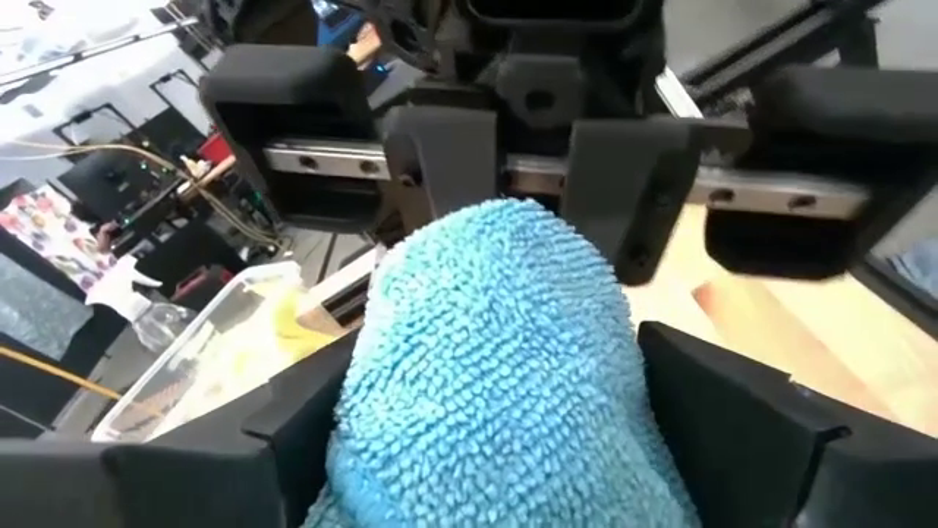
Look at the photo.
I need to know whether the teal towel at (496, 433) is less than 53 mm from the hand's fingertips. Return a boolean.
true

